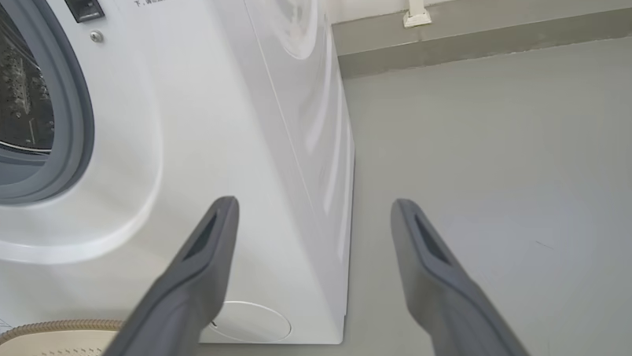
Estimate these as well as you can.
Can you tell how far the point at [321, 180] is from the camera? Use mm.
438 mm
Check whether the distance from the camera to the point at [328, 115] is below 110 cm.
yep
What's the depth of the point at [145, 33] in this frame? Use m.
0.225 m
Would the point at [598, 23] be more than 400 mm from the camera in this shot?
yep
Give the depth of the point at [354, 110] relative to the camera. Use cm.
89.6 cm
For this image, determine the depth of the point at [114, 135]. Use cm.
31.2 cm
